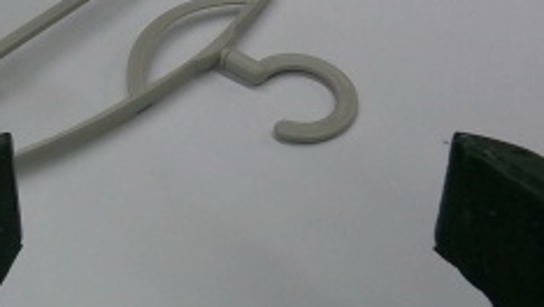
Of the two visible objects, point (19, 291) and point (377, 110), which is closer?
point (19, 291)

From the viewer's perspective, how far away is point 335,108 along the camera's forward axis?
11.07 inches

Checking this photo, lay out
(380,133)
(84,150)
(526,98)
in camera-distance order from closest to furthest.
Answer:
(84,150)
(380,133)
(526,98)

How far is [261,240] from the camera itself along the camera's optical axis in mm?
229

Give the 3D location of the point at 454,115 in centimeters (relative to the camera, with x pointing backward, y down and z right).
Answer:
(-28.7, -2.1, 9.5)

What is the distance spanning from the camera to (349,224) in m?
0.238

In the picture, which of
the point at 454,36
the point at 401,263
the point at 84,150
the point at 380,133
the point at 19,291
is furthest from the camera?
the point at 454,36

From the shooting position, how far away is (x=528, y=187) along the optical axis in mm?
84

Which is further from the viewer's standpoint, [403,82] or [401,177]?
[403,82]

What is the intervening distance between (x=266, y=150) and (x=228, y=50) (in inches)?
2.80

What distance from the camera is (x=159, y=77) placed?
0.291 m

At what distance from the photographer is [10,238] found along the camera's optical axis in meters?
0.087

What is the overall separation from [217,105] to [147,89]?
40mm

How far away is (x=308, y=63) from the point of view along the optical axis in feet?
0.981

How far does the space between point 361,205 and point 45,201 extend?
0.150 m

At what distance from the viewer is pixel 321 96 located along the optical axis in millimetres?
290

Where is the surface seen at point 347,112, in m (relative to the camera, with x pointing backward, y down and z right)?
(-0.278, -0.022, 0.039)

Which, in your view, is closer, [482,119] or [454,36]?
[482,119]

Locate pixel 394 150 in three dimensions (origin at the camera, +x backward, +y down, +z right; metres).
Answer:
(-0.268, -0.002, 0.060)

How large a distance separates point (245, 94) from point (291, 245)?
97 mm

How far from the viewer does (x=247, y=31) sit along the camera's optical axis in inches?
12.72

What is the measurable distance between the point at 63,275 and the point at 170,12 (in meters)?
0.182

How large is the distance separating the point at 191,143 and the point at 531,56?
0.207 metres
